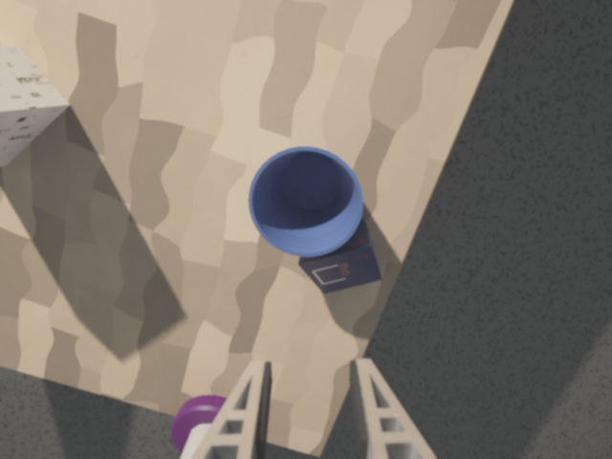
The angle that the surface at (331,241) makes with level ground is 79°.
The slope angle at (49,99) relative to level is 90°.
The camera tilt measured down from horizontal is 70°.
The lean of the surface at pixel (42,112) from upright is 0°.
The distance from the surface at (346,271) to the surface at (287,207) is 0.077 m.
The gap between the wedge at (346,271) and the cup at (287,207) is 0.009 m.
